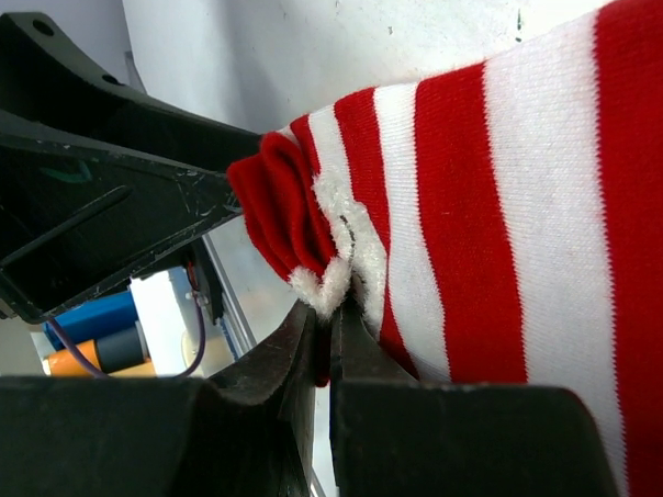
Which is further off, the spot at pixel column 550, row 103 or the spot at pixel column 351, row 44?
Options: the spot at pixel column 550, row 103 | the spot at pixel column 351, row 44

the spot at pixel column 351, row 44

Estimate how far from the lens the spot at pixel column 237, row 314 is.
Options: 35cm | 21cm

35cm

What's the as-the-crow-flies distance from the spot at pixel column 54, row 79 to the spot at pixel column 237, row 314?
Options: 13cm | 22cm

22cm

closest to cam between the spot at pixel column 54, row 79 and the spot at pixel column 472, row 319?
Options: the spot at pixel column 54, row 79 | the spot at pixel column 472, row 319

the spot at pixel column 472, row 319

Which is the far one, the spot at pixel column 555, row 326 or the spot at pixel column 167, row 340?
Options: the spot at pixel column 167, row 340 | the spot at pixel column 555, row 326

the spot at pixel column 167, row 340

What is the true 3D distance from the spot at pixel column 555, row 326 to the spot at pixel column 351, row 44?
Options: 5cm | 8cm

8cm

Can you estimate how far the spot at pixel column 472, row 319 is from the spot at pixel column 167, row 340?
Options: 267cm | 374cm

267cm

